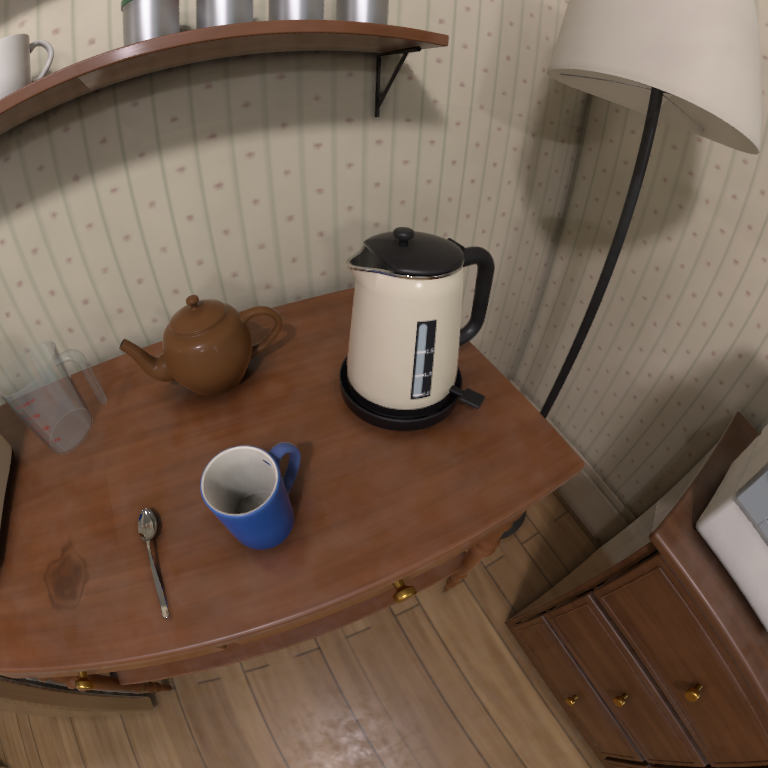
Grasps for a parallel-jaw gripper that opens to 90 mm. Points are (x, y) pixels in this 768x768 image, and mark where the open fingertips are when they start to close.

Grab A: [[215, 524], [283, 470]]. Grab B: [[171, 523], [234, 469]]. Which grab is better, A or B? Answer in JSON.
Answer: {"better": "A", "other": "finger_hits_object"}

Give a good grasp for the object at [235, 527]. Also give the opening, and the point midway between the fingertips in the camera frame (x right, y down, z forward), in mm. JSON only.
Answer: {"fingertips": [[209, 515], [285, 473]], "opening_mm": 90, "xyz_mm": [-135, 110, 328]}

